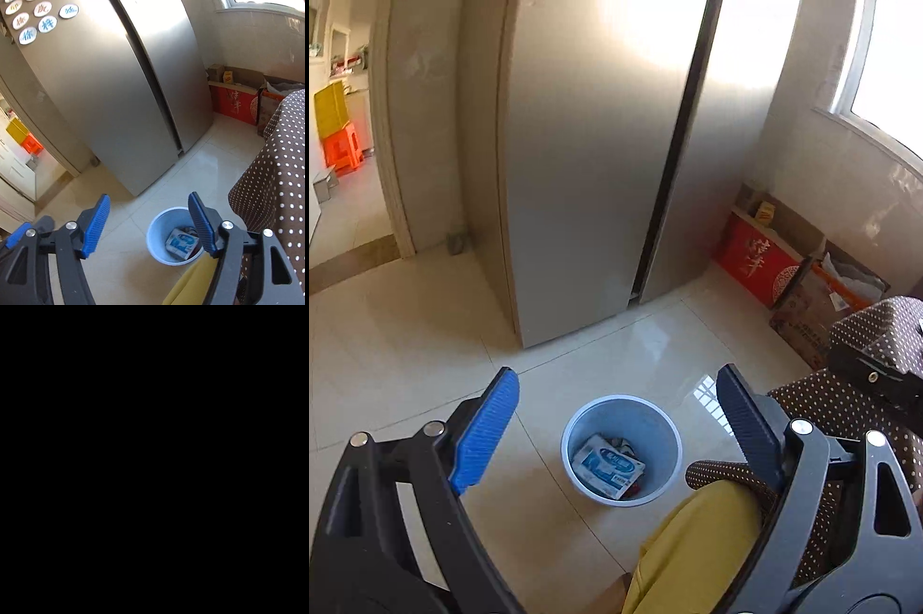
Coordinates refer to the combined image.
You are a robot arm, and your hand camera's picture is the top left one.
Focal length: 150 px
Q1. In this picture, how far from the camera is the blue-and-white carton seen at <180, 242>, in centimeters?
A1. The camera is 63.7 centimeters from the blue-and-white carton seen at <180, 242>.

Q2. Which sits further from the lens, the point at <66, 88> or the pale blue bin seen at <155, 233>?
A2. That's the pale blue bin seen at <155, 233>.

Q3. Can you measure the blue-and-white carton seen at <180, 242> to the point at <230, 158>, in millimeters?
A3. My estimate is 643 millimeters.

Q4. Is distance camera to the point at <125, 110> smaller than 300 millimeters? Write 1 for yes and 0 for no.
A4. 0

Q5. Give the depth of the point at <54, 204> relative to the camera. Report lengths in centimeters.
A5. Somewhere near 127.9 centimeters.

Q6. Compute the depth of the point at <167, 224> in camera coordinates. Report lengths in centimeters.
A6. Close to 65.2 centimeters.

